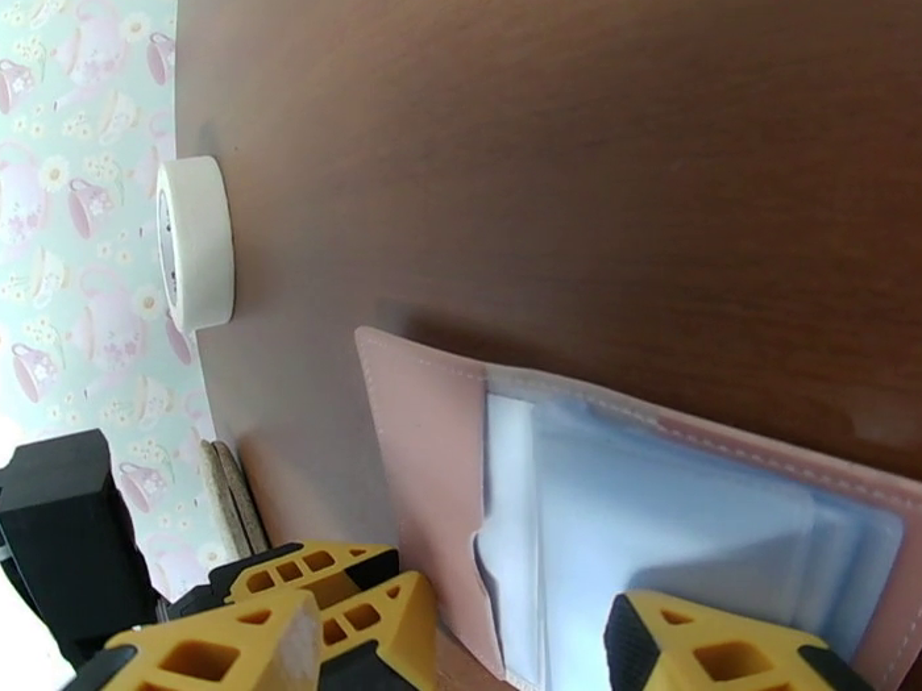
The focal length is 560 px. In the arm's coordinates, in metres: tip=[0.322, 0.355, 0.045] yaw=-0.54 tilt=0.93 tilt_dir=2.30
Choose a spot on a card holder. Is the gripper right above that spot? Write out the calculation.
Card holder: pixel (426, 500)
Spot straight below the gripper: (588, 554)
Gap right in the picture ≈ -0.064 m
Gap up in the picture ≈ -0.017 m, ignoring height (the point only appears above the landing spot because of the viewpoint)
Picture right, in the arm's axes = (cos(yaw), sin(yaw)) = (cos(-0.54), sin(-0.54)) = (0.858, -0.514)
Picture up, in the arm's axes = (-sin(yaw), cos(yaw)) = (0.514, 0.858)
Move = gap right · picture right + gap up · picture up = -0.064 · (0.858, -0.514) + (-0.017) · (0.514, 0.858) = (-0.064, 0.018) m
Target = tip + move = (0.322, 0.355) + (-0.064, 0.018) = (0.258, 0.373) m
Distance to move = √((-0.064)² + 0.018²) = 0.066 m
Lined up (within 0.02 m)? 0.066 ≥ 0.02, so no
